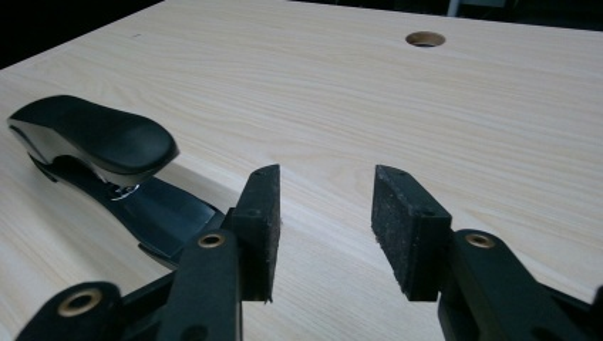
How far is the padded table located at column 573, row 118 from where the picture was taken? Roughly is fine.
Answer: No padded table in view, so I can't say.
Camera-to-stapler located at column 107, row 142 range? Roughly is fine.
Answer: about 16 centimetres
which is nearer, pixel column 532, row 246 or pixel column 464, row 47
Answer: pixel column 532, row 246
